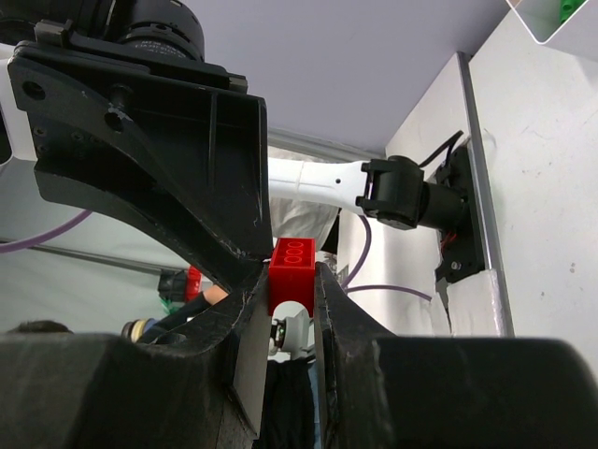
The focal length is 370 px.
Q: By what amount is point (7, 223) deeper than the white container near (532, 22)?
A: approx. 2014 millimetres
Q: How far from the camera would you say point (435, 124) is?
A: approx. 651 millimetres
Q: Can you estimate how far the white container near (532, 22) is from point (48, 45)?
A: approx. 402 millimetres
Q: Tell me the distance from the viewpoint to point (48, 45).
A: approx. 148 millimetres
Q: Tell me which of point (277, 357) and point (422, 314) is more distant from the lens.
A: point (277, 357)
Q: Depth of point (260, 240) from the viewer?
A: approx. 141 millimetres
